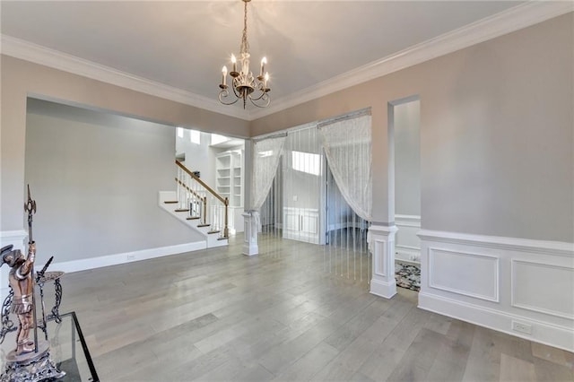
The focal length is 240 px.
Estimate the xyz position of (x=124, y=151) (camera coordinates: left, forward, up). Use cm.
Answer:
(327, 474, 78)

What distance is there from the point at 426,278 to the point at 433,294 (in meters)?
0.18

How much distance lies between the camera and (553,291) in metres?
2.14

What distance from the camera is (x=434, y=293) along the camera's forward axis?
276cm

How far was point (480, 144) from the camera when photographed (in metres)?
2.49

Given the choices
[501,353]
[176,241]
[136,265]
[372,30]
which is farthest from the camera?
[176,241]

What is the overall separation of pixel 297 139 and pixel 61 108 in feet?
13.6

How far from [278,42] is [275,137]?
2.10m

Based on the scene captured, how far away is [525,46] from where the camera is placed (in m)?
2.27

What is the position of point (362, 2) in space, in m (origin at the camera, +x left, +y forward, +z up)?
(-0.70, 2.16, 1.73)

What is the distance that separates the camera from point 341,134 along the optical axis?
3668mm

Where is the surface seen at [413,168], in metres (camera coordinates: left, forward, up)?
(-2.58, 4.80, 0.46)

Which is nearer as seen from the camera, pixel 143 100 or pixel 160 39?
pixel 160 39

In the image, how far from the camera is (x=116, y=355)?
2021mm

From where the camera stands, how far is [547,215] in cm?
217

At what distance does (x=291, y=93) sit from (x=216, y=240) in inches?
154

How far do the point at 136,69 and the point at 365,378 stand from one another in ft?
14.5

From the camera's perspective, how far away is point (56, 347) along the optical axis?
70.2 inches

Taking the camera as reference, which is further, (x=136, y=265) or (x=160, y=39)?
(x=136, y=265)

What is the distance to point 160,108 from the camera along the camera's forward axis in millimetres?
3836

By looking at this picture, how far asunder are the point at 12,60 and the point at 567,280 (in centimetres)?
616

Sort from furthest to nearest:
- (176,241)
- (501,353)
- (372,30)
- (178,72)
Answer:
(176,241), (178,72), (372,30), (501,353)
